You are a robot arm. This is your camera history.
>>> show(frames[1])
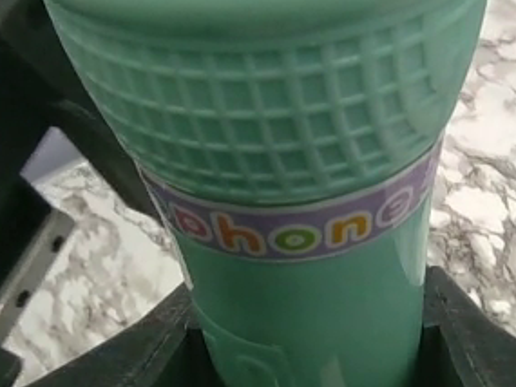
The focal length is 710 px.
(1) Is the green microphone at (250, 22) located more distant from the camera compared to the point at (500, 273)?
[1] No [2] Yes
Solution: [1] No
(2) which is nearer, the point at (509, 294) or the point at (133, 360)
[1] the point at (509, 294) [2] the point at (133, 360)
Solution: [2] the point at (133, 360)
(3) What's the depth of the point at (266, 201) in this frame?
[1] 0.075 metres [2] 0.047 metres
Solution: [1] 0.075 metres
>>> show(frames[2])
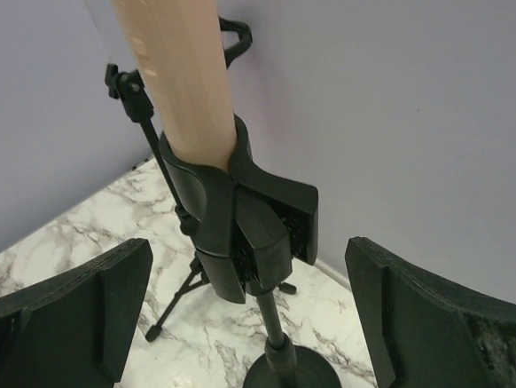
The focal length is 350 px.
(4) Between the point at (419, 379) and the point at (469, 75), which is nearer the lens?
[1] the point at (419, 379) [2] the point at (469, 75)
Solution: [1] the point at (419, 379)
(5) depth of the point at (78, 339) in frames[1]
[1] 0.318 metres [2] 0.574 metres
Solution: [2] 0.574 metres
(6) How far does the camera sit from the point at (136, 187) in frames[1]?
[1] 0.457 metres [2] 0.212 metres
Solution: [2] 0.212 metres
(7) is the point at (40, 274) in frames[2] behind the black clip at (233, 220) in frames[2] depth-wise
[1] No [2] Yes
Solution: [2] Yes
